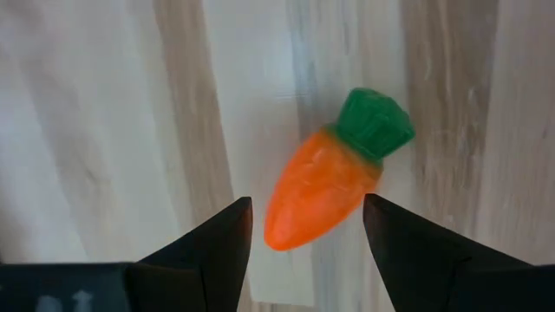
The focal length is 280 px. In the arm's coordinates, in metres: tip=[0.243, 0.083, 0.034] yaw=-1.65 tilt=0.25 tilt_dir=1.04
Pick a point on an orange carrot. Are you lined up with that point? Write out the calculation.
Orange carrot: at (323, 188)
Where the gripper would land: (310, 196)
Error right in the image ≈ 0.005 m
Error up in the image ≈ 0.004 m
Image right, in the arm's axes = (cos(yaw), sin(yaw)) = (cos(-1.65), sin(-1.65)) = (-0.079, -0.997)
Image up, in the arm's axes = (-sin(yaw), cos(yaw)) = (0.997, -0.079)
Move = error right * image right + error up * image up = 0.005 * (-0.079, -0.997) + 0.004 * (0.997, -0.079) = (0.004, -0.005) m
Target = tip + move = (0.243, 0.083) + (0.004, -0.005) = (0.247, 0.078) m
Distance to move = sqrt(0.004^2 + (-0.005)^2) = 0.006 m
Lined up (within 0.02 m)? 0.006 < 0.02, so yes
